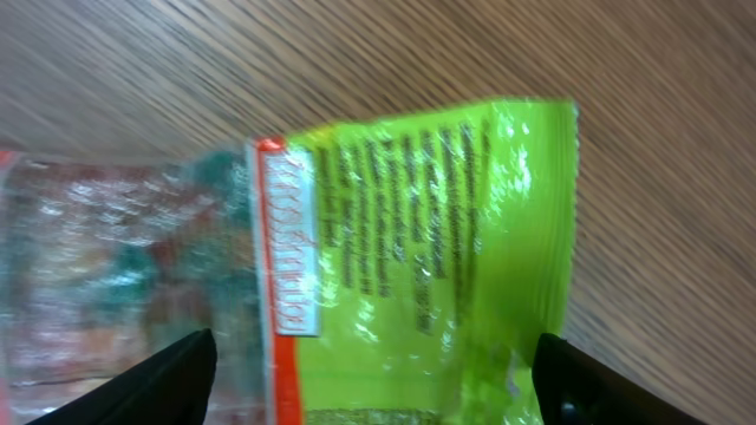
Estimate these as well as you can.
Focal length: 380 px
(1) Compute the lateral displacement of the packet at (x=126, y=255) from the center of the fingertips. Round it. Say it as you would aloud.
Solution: left eight centimetres
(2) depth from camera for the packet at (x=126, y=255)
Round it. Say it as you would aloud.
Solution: twelve centimetres
